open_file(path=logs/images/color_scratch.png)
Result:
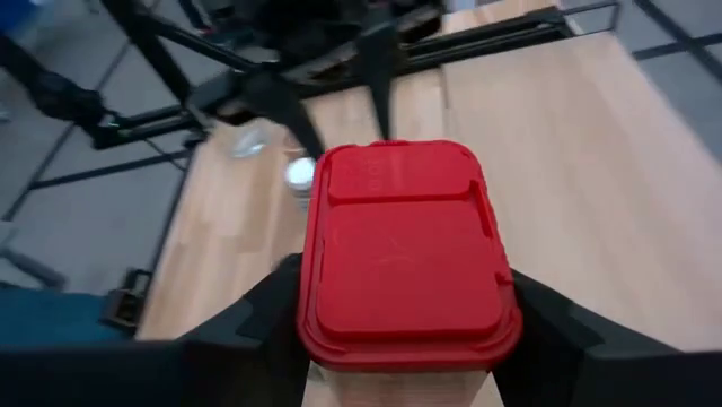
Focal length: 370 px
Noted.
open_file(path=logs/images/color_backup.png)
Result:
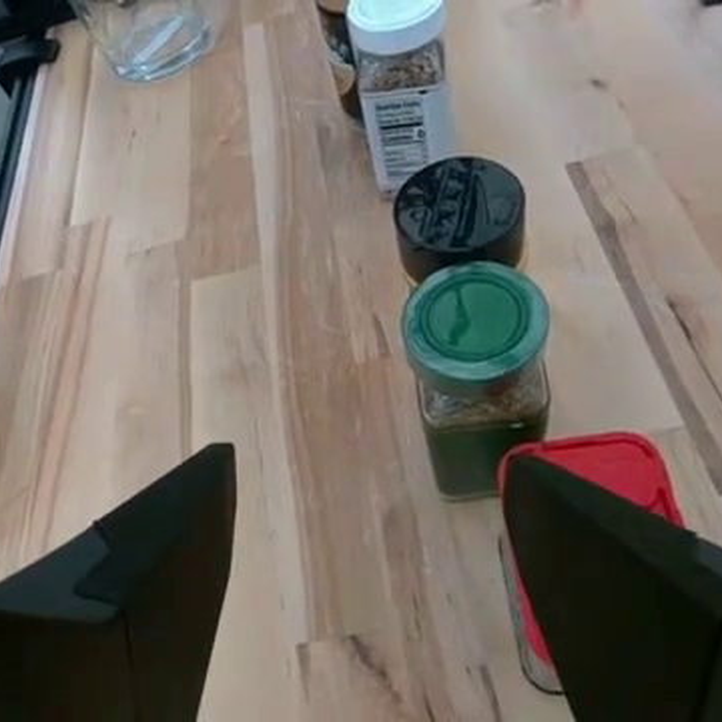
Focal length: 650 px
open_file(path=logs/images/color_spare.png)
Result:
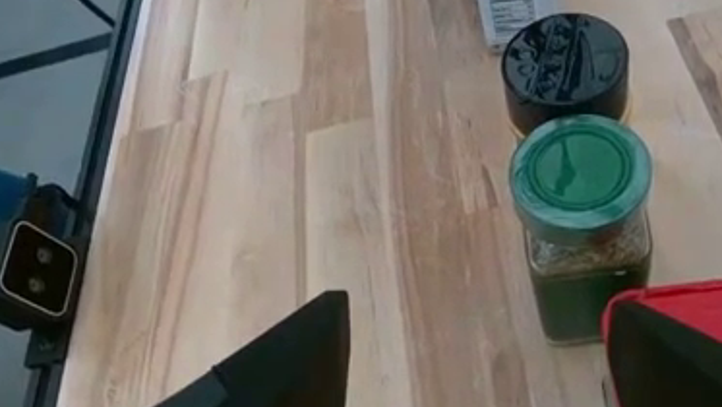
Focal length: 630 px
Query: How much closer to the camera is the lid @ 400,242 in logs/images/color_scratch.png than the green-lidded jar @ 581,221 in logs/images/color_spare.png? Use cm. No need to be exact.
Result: 11 cm
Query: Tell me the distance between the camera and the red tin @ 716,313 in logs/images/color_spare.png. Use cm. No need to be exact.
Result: 19 cm
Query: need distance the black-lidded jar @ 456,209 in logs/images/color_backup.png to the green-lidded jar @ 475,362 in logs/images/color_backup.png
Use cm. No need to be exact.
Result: 6 cm
